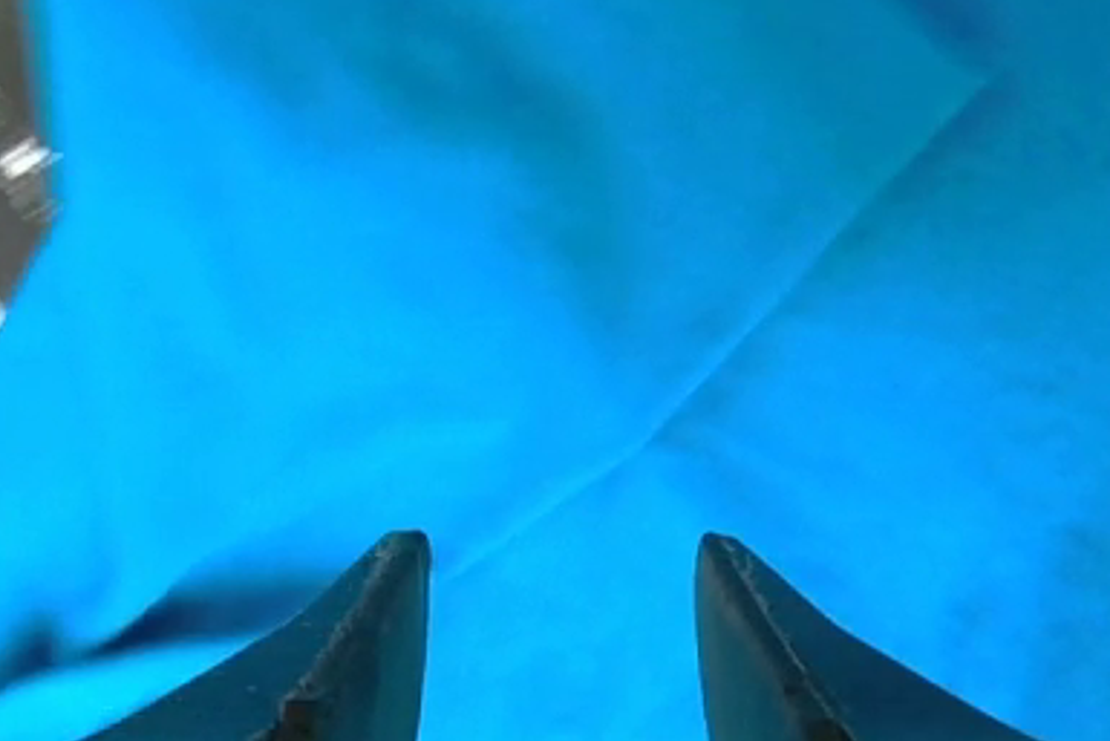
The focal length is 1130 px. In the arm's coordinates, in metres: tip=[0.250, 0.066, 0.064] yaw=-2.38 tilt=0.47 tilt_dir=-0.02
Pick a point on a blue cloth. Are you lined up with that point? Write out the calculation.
Blue cloth: pixel (857, 145)
Going straight down, the gripper lands at: (669, 377)
Error right in the image ~ 0.027 m
Error up in the image ~ 0.044 m
Image right, in the arm's axes = (cos(yaw), sin(yaw)) = (cos(-2.38), sin(-2.38)) = (-0.724, -0.690)
Image up, in the arm's axes = (-sin(yaw), cos(yaw)) = (0.690, -0.724)
Move = error right * image right + error up * image up = 0.027 * (-0.724, -0.690) + 0.044 * (0.690, -0.724) = (0.011, -0.050) m
New position = tip + move = (0.250, 0.066) + (0.011, -0.050) = (0.261, 0.016) m
Length of the move = sqrt(0.011**2 + (-0.050)**2) = 0.051 m
Lined up (within 0.02 m)? 0.051 >= 0.02, so no
